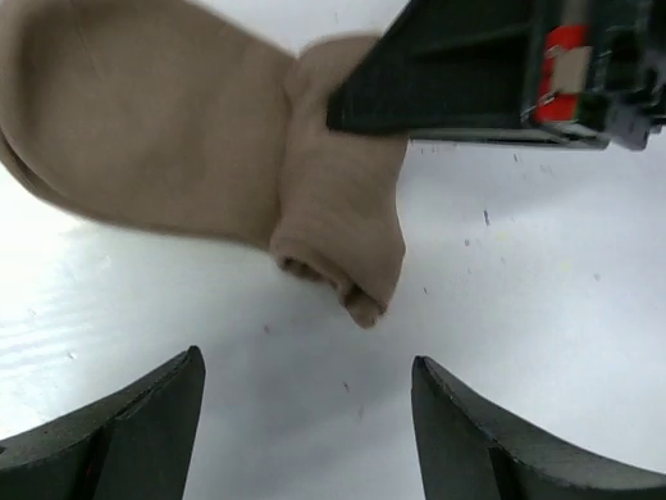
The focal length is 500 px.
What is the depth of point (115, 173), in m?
0.174
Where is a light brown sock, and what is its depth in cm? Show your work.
Position in the image: (137, 110)
Edges: (157, 230), (236, 27)
Span in the image = sqrt((236 - 157)**2 + (230 - 27)**2) = 218 px
Actual span ~ 8.3 cm
Distance = focal length * actual span / span in the image = 500 * 8.3 / 218 = 19.0 cm
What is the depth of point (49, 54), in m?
0.162
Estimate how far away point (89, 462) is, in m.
0.079
